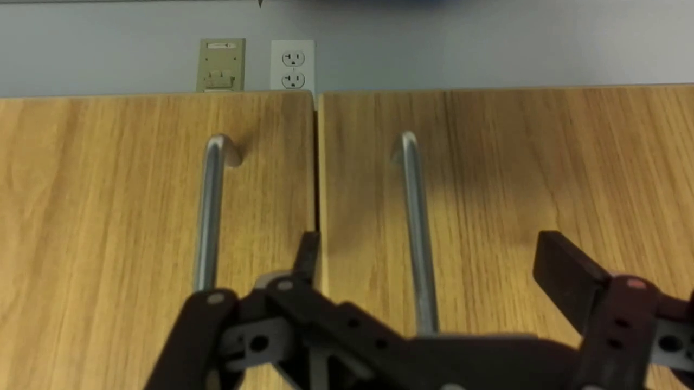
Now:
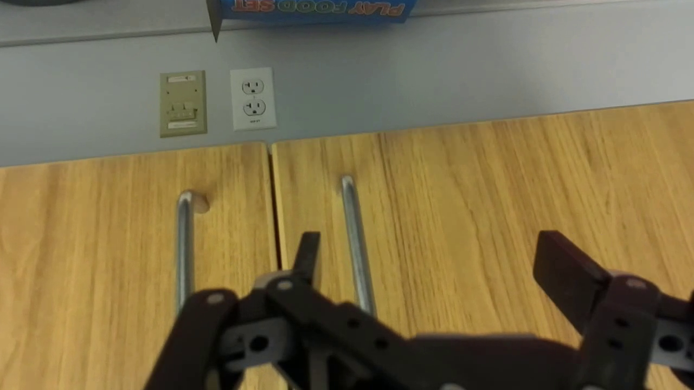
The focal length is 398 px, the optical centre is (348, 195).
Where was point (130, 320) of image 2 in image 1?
[143, 280]
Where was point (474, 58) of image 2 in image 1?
[533, 43]
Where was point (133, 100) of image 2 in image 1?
[171, 64]
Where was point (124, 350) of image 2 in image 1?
[133, 313]
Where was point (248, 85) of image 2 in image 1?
[289, 57]
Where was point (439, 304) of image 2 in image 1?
[507, 298]
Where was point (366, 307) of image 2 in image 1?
[421, 293]
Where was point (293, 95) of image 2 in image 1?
[334, 70]
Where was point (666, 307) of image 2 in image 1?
on the gripper
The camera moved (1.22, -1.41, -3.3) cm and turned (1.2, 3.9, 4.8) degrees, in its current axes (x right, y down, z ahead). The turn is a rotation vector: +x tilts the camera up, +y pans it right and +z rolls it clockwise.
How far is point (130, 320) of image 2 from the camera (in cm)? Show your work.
Same point in image 1: (143, 280)
Lens distortion: small
With the camera's turn undone = (143, 280) rotated by (-1.2, -3.9, -4.8) degrees = (115, 311)
Parallax in x = 115 - 130 = -15 px
Pixels from centre = 115 - 348 = -233 px
Depth = (focal length * move right - pixels from centre * move ahead) / parallax = (398 * 1.22 - (-233) * (-3.3)) / (-15) = (485.56 - 768.9) / (-15) = -283.34 / (-15) = 18.9 cm
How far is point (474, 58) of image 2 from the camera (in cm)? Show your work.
Same point in image 1: (533, 43)
Lens distortion: small
With the camera's turn undone = (533, 43) rotated by (-1.2, -3.9, -4.8) degrees = (487, 43)
Parallax in y = 43 - 58 = -15 px
Pixels from centre = 43 - 195 = -152 px
Depth = (focal length * move down - pixels from centre * move ahead) / parallax = (398 * (-1.41) - (-152) * (-3.3)) / (-15) = (-561.18 - 501.6) / (-15) = -1062.78 / (-15) = 70.9 cm
